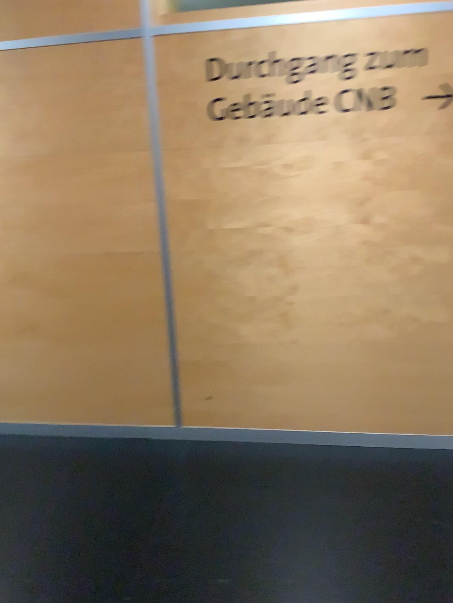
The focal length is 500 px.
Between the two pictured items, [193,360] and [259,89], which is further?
[193,360]

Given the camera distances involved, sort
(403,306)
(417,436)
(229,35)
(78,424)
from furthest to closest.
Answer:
(78,424)
(417,436)
(403,306)
(229,35)

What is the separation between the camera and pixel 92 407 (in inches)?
112

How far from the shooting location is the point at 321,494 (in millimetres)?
2262

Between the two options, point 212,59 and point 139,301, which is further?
point 139,301

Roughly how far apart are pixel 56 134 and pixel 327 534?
7.24 ft

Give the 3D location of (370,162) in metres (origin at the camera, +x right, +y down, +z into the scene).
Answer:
(0.67, -0.61, 2.31)

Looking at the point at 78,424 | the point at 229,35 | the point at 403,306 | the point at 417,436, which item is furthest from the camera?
the point at 78,424

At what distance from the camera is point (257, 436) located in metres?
2.75

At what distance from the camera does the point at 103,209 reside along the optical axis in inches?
99.7

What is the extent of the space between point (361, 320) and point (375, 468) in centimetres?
73

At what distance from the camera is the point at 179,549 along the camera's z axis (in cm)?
197

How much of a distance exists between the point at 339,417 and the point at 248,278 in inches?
35.3

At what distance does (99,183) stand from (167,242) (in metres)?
0.45

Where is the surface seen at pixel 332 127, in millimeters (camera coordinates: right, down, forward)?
(492, -771, 2295)

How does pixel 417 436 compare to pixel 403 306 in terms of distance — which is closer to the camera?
pixel 403 306

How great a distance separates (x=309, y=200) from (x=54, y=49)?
140cm

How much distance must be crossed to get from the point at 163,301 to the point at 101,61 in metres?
1.19

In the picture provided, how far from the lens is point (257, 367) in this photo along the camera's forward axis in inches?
104

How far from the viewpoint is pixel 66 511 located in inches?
88.1

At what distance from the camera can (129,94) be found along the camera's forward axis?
237cm

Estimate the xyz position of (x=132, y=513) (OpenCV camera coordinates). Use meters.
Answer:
(-0.41, 0.96, 2.20)

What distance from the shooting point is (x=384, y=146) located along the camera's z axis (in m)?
2.29
